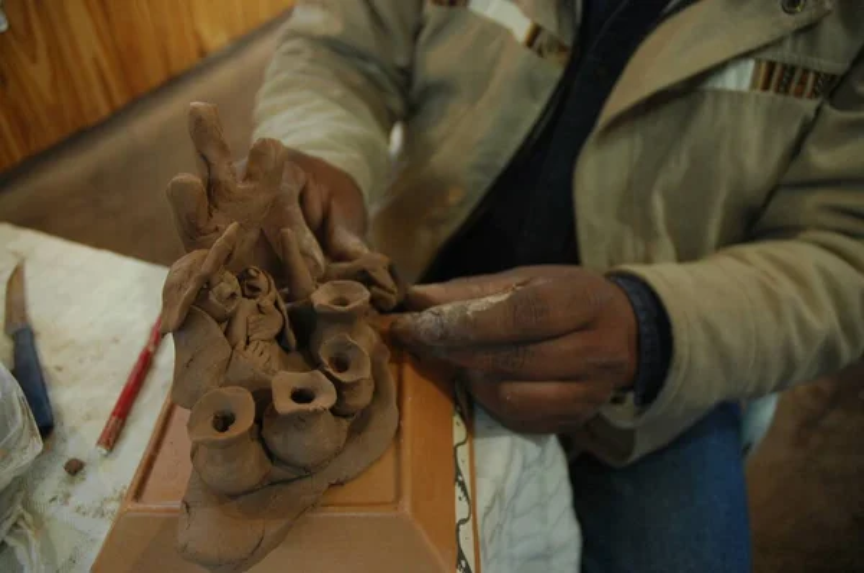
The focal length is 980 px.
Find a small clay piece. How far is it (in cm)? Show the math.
Location: (226, 441)
Endpoints: (216, 389), (236, 494)
Span in the image = sqrt((236 - 216)^2 + (494 - 389)^2) = 107 px
Actual span ≈ 6.0 cm
Distance from the camera = focal length * actual span / span in the image = 980 * 6.0 / 107 = 55.0 cm
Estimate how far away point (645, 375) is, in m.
0.714
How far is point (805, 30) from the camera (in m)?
0.738
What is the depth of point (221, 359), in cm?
56.7
